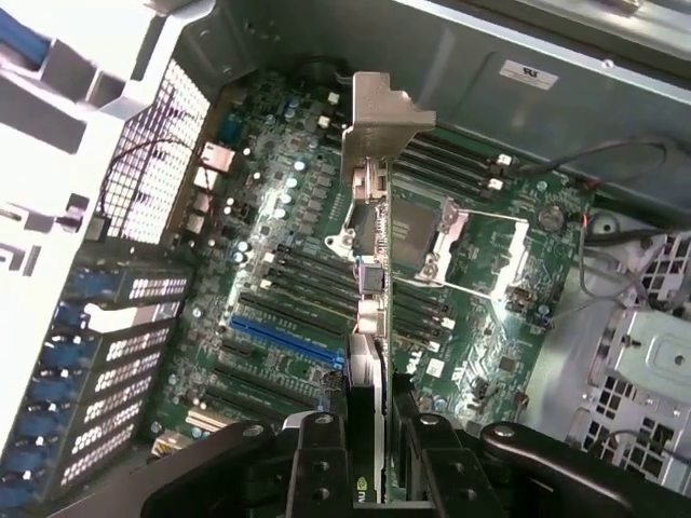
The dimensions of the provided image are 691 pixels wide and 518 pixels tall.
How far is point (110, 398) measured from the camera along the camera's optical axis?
28.2 cm

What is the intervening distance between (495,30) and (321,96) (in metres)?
0.179

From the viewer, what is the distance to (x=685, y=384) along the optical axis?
0.262 m

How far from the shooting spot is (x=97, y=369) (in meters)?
0.251

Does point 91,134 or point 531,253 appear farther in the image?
point 531,253

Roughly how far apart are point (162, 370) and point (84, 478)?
0.302ft

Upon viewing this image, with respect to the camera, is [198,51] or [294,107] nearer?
[198,51]

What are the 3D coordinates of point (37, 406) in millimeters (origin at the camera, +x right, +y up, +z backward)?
(-171, -79, -234)

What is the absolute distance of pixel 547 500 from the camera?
0.090 meters

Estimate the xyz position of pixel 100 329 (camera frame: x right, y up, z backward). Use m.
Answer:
(-0.142, -0.038, -0.246)

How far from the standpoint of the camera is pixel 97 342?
0.244 meters

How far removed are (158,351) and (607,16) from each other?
0.359 metres

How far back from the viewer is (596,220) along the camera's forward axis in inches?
14.17

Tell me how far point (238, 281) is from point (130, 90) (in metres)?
0.170

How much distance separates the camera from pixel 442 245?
339mm

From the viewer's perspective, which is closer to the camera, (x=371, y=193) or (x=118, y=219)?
(x=371, y=193)

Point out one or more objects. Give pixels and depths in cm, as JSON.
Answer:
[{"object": "CPU socket", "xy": [422, 232], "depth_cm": 34.6}, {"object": "gpu", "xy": [378, 130], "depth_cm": 12.1}]

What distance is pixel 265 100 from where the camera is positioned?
1.165 ft
